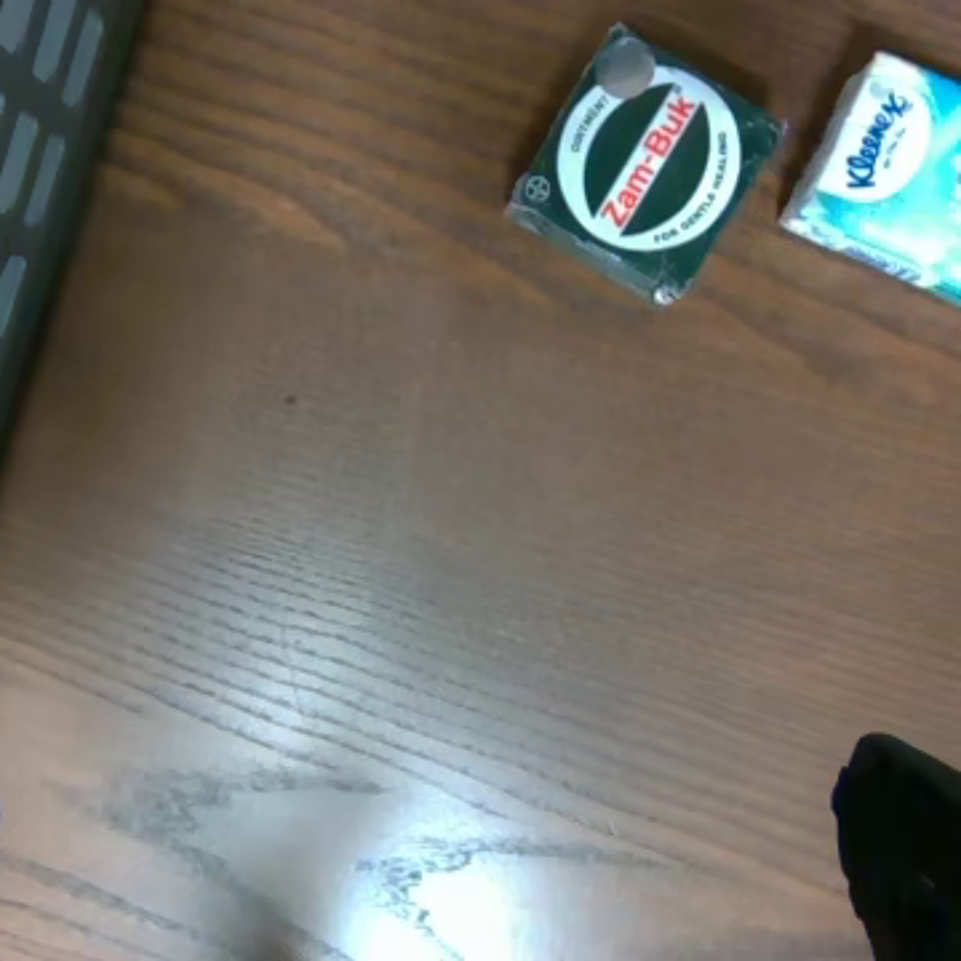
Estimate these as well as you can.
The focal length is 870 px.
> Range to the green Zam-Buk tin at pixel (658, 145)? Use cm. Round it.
Roughly 26 centimeters.
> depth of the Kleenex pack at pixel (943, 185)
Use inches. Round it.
Roughly 10 inches.
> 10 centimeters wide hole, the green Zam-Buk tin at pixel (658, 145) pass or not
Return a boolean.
True
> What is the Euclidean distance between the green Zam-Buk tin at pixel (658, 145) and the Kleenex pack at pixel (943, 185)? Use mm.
Roughly 86 millimeters.
